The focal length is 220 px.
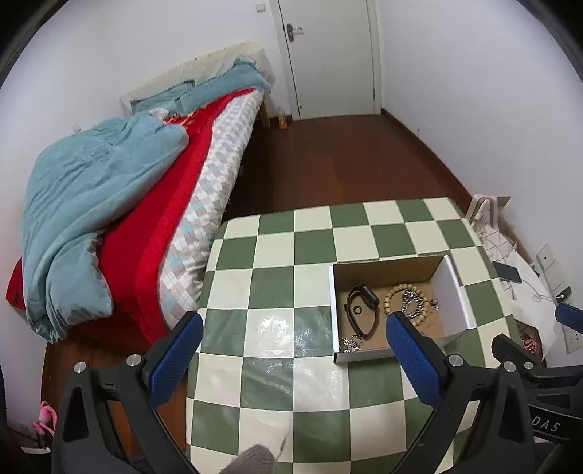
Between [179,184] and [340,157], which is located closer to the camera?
[179,184]

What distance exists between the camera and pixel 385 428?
0.204 metres

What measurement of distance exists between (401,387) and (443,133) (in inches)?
57.73

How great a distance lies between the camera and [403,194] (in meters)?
1.135

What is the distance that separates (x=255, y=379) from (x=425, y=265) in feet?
0.992

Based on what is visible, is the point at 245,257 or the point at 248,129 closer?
the point at 245,257

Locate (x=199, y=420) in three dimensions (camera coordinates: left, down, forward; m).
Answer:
(0.139, 0.257, 0.237)

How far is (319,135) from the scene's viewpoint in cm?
173.4

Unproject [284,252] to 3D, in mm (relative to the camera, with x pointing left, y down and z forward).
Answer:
(17, 10, 416)

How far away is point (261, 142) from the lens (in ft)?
5.828

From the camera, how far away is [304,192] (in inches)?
48.94

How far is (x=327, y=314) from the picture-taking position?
328mm

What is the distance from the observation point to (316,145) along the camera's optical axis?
161.1 cm

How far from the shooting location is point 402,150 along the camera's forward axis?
143.7cm

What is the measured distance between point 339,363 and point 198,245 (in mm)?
383

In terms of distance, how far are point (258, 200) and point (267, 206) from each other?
80 mm

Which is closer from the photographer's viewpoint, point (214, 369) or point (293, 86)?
point (214, 369)

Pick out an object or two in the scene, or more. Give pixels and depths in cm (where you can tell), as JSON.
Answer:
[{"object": "green-and-cream checkered table", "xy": [270, 288], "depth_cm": 37.2}, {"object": "bed", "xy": [153, 204], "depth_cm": 51.6}, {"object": "white door", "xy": [328, 55]}, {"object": "black band", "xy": [361, 310]}, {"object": "wooden bead bracelet", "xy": [405, 305]}, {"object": "shallow cardboard box", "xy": [336, 310]}]
